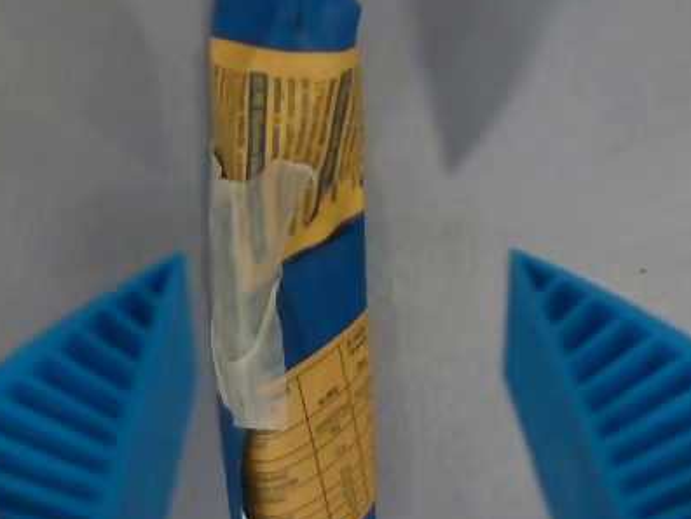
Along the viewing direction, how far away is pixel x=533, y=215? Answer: 240 millimetres
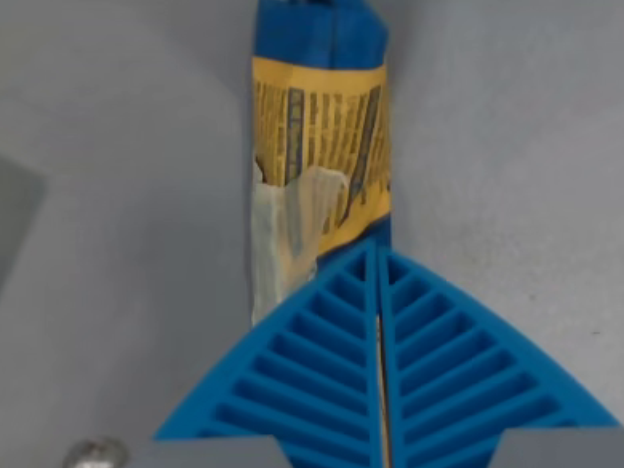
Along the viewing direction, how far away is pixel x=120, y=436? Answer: 273 millimetres
